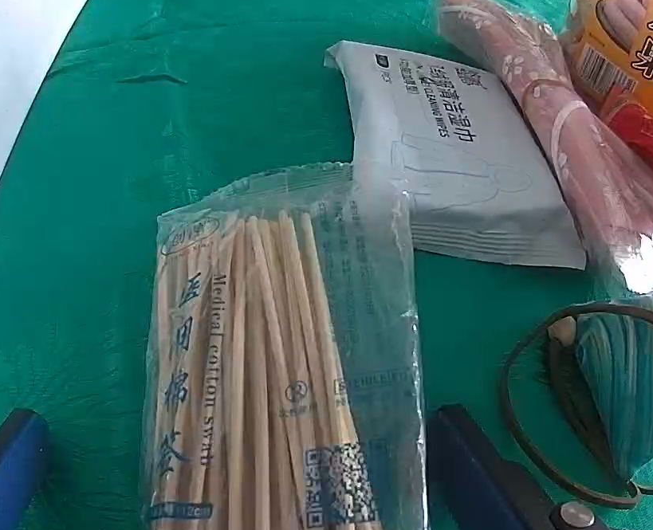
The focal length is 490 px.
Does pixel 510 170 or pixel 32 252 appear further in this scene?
pixel 510 170

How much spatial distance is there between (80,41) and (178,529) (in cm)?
27.4

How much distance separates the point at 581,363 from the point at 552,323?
1.6cm

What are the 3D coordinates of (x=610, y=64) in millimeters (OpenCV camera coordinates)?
(147, -98, 203)

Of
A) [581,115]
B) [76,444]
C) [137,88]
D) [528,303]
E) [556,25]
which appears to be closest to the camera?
[76,444]

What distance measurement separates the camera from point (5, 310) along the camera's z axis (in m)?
0.131

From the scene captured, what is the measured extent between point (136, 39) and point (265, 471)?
252 millimetres

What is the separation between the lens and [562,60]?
22.2cm

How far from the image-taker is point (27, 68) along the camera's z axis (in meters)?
0.192

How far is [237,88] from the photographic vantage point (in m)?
0.216

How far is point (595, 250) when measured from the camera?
0.498 ft

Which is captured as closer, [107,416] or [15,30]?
[107,416]

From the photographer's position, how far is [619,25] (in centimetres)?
18.9

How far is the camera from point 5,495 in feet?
0.242

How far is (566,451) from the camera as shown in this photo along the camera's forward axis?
0.407 ft

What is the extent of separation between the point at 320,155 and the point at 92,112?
10.6 centimetres

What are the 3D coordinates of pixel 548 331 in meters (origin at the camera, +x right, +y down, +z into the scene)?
(0.072, 0.021, 0.147)

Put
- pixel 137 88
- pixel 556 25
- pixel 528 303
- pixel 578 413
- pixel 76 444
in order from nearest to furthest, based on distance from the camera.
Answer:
pixel 76 444, pixel 578 413, pixel 528 303, pixel 137 88, pixel 556 25

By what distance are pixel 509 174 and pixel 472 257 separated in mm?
33

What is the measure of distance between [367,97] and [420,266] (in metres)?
0.072

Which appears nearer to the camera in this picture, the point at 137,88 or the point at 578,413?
the point at 578,413

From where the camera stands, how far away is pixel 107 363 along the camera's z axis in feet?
0.412

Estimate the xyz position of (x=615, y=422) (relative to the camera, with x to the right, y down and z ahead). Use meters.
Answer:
(0.085, 0.043, 0.119)
